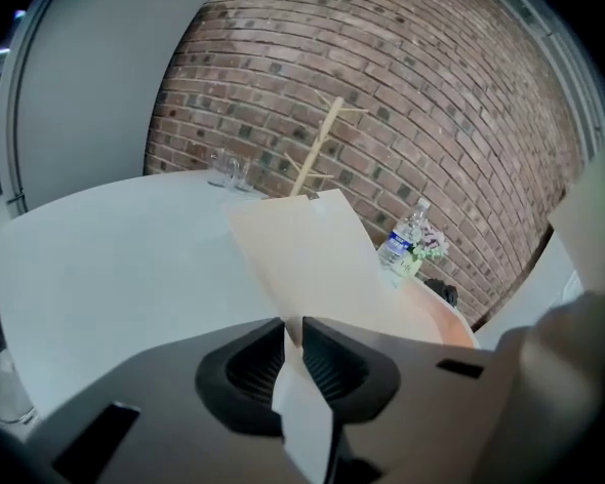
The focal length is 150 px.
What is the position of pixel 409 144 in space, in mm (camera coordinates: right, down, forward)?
(338, -306, 388)

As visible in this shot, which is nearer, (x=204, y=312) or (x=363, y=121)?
(x=204, y=312)

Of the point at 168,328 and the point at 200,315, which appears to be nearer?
the point at 168,328

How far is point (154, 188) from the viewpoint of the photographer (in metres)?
0.237

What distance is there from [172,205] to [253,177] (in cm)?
31.2

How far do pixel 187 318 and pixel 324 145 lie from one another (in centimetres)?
51.3

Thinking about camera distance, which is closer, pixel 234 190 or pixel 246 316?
pixel 246 316

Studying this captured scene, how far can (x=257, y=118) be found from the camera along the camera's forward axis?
404mm

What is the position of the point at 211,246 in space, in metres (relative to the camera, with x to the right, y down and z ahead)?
(-0.132, 0.006, 0.204)

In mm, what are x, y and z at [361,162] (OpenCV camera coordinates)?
(184, -245, 437)

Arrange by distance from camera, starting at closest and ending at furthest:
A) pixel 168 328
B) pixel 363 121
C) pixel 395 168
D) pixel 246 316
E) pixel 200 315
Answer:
1. pixel 168 328
2. pixel 200 315
3. pixel 246 316
4. pixel 363 121
5. pixel 395 168

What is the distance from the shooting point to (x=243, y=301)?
162 millimetres

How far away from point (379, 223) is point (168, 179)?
64.2 cm

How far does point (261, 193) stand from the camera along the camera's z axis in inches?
19.68

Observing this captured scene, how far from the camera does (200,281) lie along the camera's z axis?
15.2 cm

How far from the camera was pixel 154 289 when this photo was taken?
4.39 inches

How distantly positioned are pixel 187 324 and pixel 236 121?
0.573 m

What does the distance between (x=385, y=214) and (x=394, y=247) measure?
156mm

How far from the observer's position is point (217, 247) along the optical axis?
0.209 meters

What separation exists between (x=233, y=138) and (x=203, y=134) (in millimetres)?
129

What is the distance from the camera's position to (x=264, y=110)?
15.41 inches

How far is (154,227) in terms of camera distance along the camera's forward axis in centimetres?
16.9

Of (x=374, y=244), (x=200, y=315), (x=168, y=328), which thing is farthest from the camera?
(x=374, y=244)
